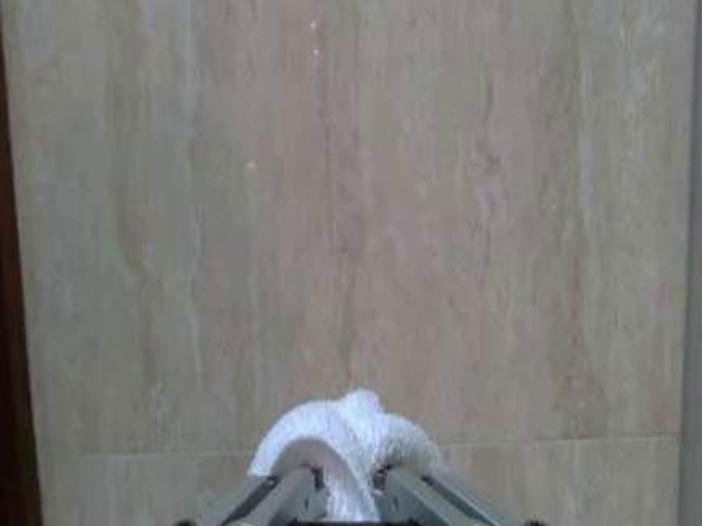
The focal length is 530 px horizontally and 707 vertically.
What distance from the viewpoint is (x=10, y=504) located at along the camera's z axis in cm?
37.6

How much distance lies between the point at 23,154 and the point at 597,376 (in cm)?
44.8

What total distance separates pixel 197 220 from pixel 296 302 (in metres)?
0.087

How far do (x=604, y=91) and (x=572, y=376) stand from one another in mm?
156

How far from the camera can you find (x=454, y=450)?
1.300 ft

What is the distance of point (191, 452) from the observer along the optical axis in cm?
39.2

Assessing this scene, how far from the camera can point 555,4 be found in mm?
383

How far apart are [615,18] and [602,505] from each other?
10.52 inches

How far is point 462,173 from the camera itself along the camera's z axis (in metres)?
0.387

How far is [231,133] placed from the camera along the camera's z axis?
38.1 centimetres

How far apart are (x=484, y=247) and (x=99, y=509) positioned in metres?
0.333

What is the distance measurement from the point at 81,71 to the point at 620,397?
439 millimetres

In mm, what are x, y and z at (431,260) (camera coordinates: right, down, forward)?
(59, -1, 389)

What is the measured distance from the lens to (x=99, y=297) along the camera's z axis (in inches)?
15.15

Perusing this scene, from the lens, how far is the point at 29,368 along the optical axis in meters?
0.386

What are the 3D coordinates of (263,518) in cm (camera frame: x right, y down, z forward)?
(-2.3, 5.0, 13.3)

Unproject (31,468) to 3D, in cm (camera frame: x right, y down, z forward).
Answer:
(-24.9, 12.0, 38.4)

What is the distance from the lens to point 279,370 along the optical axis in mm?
390
